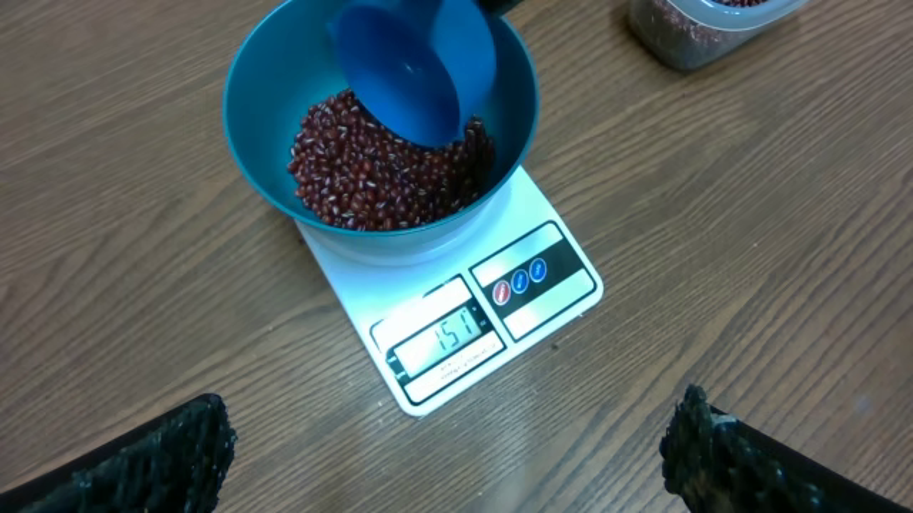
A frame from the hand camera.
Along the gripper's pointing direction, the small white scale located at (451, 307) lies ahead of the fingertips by 0.179 m.
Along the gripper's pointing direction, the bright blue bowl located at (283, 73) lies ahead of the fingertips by 0.230 m.
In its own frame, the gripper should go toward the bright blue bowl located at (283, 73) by 0.107 m to the left and 0.050 m up.
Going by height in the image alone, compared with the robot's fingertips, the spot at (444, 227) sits higher.
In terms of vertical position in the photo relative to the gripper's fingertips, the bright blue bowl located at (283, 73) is further up.
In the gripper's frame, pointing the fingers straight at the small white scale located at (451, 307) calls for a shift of 0.004 m to the left and 0.085 m down.
